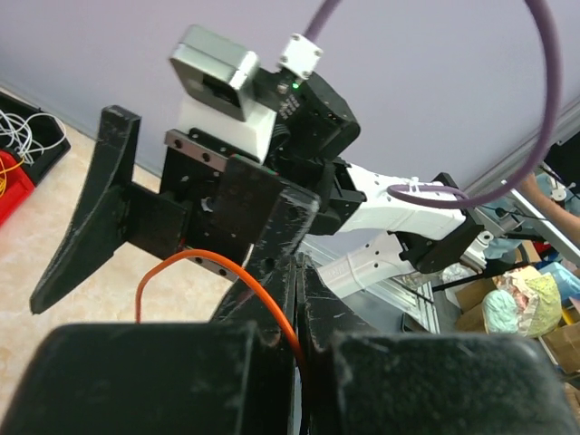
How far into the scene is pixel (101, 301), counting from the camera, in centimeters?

About 55.9cm.

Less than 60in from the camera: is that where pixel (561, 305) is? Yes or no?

No.

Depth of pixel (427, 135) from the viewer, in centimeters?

Pixel (427, 135) sits about 70.9cm away.

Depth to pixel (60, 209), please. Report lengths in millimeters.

The depth is 609mm.

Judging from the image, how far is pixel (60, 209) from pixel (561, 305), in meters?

roughly 3.036m

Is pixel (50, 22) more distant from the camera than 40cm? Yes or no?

Yes.

